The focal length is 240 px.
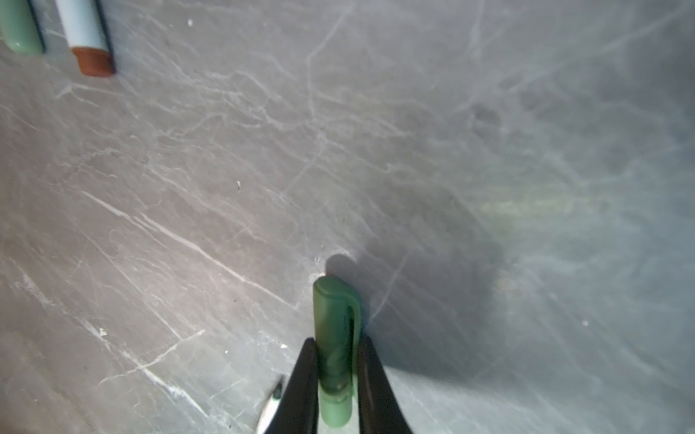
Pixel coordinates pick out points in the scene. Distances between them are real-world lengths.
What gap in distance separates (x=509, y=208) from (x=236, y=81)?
87 mm

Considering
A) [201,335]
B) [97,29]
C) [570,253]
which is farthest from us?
[201,335]

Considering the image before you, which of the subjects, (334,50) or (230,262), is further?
(230,262)

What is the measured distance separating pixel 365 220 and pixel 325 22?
52 millimetres

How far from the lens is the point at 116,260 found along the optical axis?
11.8cm

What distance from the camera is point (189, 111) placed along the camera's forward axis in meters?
0.08

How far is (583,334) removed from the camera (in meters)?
0.07

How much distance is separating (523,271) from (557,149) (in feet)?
0.10

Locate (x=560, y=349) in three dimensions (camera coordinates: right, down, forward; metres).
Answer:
(0.065, 0.038, 0.071)

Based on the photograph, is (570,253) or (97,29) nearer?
(570,253)

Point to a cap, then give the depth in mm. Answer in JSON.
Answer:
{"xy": [334, 311], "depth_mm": 82}

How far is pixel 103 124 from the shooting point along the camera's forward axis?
0.10 metres

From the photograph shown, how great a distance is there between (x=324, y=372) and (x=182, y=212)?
0.08m

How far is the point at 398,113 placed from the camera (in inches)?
2.59

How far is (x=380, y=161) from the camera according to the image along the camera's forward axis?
7.1 cm

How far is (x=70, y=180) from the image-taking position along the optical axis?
0.364 feet

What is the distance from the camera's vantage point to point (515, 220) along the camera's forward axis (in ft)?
0.21

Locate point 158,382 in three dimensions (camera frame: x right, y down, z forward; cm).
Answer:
(-10.4, 9.2, 13.9)
